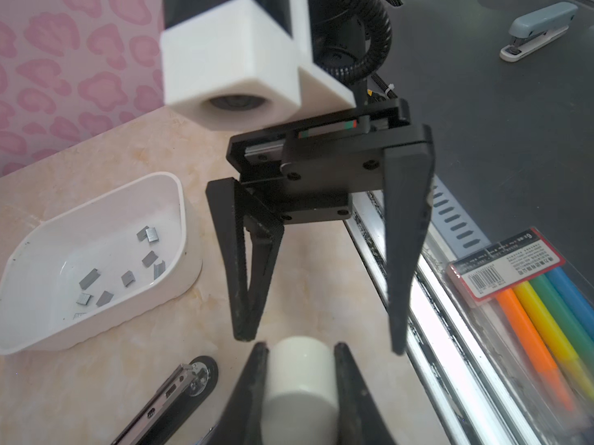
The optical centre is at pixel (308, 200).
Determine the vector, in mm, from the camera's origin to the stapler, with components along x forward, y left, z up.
(389, -338, 231)
